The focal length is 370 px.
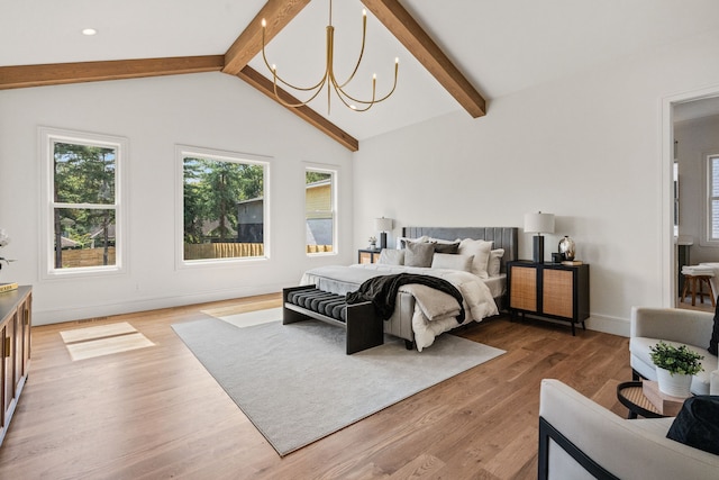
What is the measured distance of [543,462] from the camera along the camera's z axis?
1.33 m

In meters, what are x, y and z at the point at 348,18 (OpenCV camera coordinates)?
(-0.13, -2.70, 4.46)

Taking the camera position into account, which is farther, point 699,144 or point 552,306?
point 699,144

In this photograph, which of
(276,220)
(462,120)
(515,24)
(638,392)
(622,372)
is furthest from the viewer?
(276,220)

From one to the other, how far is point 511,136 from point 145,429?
199 inches

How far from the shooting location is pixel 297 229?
22.4 ft

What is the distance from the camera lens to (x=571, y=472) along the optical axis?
120 centimetres

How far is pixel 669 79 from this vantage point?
3693 millimetres

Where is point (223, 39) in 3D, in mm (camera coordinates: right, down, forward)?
(-1835, -2688, 4922)

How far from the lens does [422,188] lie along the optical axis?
20.4 ft

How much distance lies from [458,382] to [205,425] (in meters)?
1.82

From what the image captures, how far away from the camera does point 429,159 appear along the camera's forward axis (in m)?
6.07

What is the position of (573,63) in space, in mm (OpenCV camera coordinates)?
(2466, -2032, 4219)

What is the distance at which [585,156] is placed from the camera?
430 centimetres

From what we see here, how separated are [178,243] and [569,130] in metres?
5.53

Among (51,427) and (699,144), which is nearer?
(51,427)

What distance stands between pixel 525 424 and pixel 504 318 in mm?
2751

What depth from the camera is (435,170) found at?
6.00 meters

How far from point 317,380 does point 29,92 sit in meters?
4.79

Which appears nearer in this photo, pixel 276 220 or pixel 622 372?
pixel 622 372

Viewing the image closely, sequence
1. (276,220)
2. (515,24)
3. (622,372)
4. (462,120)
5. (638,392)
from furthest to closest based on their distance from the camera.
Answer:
1. (276,220)
2. (462,120)
3. (515,24)
4. (622,372)
5. (638,392)

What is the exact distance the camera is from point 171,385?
2.82 metres

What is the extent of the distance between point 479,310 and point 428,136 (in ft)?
10.7
